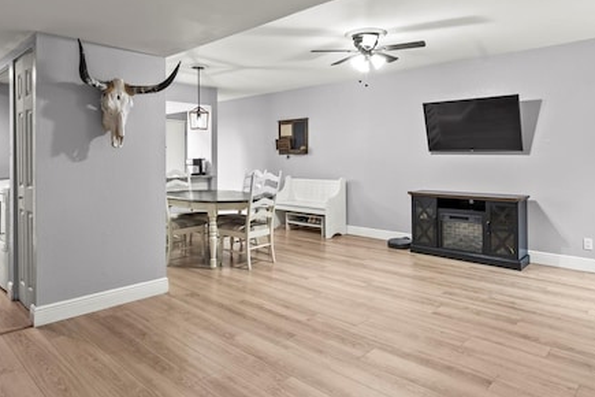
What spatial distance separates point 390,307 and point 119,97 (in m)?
2.83

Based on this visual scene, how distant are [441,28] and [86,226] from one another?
11.9 ft

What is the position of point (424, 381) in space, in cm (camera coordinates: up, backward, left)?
(-101, -241, -71)

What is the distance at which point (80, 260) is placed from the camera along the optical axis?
337 cm

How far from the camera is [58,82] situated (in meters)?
3.15

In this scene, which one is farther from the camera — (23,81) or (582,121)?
(582,121)

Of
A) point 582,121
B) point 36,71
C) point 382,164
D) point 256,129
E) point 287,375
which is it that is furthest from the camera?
point 256,129

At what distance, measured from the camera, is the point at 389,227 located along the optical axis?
621 cm

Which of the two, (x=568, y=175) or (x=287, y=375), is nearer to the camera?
(x=287, y=375)

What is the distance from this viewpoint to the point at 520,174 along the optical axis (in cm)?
489

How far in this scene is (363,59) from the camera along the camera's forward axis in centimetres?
405

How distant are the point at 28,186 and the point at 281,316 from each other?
89.1 inches

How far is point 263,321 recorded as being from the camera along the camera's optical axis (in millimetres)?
3277

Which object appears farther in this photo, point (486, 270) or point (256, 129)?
point (256, 129)

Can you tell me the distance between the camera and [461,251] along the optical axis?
16.5 ft

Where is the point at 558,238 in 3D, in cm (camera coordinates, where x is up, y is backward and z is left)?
(-44, -469, -294)

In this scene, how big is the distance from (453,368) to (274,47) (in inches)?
138

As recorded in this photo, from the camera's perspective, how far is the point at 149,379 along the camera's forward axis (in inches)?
96.2

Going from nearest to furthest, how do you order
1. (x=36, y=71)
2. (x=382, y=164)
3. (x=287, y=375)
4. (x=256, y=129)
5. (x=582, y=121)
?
(x=287, y=375) → (x=36, y=71) → (x=582, y=121) → (x=382, y=164) → (x=256, y=129)

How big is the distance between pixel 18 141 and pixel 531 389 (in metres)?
4.11

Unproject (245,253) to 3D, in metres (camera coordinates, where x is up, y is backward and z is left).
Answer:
(-0.67, -5.20, 0.64)

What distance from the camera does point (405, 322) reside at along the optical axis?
323 cm

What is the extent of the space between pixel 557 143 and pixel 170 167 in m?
6.13
